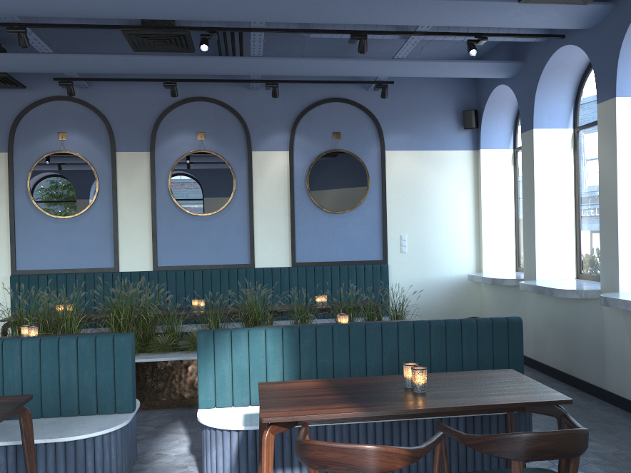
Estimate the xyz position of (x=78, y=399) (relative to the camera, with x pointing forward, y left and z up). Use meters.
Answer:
(4.00, 1.48, -1.02)

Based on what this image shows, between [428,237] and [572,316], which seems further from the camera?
[428,237]

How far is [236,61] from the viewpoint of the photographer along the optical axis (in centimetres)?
683

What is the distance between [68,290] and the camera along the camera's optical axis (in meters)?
8.03

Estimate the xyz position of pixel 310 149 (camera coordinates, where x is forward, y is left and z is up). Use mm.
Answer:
(8429, 60, 1157)

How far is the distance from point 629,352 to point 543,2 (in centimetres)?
301

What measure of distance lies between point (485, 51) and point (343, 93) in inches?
75.7

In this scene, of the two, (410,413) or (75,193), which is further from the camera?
(75,193)

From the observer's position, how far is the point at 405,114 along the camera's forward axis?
28.1 feet

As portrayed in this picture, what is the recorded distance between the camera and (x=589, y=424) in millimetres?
4948

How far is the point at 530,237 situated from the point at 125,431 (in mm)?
4927

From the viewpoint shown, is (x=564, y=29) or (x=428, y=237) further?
(x=428, y=237)

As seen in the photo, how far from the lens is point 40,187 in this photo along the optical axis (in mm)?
8053

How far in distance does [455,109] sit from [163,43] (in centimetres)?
417

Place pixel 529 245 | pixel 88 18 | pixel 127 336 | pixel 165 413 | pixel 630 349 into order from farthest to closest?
1. pixel 529 245
2. pixel 88 18
3. pixel 165 413
4. pixel 630 349
5. pixel 127 336

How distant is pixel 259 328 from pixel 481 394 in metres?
1.61

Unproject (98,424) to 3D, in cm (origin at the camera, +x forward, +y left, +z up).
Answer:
(379, 129, -112)

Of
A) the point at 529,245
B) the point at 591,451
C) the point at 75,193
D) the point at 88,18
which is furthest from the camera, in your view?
the point at 75,193

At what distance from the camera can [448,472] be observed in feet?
8.97

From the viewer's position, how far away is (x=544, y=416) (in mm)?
5197

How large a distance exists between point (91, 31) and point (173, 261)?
290 cm

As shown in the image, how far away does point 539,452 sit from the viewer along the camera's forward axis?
7.65ft

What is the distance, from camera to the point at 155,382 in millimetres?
5779
